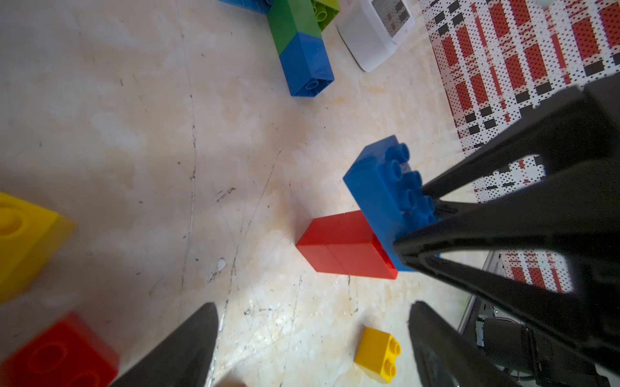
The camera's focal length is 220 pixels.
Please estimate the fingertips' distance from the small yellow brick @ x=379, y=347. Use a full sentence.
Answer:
From the fingertips, the distance to the small yellow brick @ x=379, y=347 comes to 13.8 centimetres.
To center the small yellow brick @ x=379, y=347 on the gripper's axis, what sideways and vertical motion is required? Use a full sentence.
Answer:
To line the gripper up with the small yellow brick @ x=379, y=347 in its own frame, it should move 5.9 centimetres right and 11.4 centimetres down.
